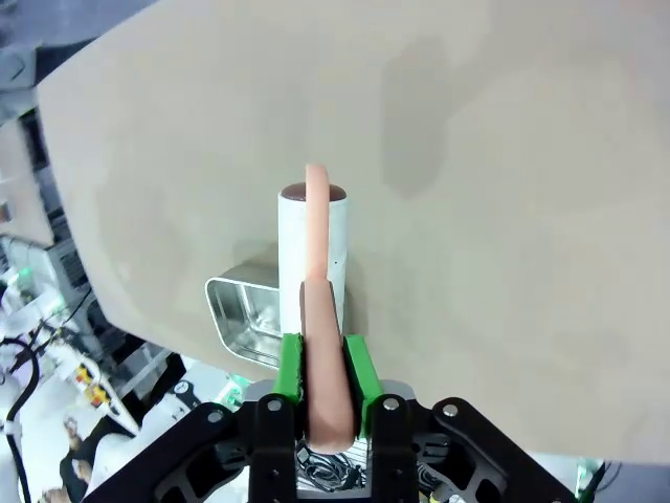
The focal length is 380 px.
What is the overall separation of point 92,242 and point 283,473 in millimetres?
782

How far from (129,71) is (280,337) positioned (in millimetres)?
431

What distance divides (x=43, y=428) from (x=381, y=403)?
141.10 inches

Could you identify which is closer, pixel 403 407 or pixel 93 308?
pixel 403 407

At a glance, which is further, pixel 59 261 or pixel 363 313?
pixel 59 261

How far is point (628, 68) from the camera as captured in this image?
0.206 metres

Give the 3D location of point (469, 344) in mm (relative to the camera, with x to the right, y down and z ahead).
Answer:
(145, 94, 389)

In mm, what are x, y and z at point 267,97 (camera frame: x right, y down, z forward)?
(-71, -164, 362)

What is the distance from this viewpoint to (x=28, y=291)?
1.821 metres

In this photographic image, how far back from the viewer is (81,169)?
22.97 inches

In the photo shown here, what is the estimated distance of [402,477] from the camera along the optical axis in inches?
3.05

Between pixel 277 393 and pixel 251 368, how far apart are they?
20.63 inches

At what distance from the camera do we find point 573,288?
12.18 inches

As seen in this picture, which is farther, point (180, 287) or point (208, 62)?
point (180, 287)

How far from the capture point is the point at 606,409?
0.340m

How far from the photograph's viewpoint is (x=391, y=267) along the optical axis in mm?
390

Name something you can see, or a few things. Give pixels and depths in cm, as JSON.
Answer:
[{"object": "lint roller", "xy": [312, 236], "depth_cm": 18.4}, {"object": "table", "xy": [503, 210], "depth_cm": 31.2}, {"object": "pan", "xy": [246, 304], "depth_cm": 51.7}]

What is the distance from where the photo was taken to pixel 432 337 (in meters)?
0.408
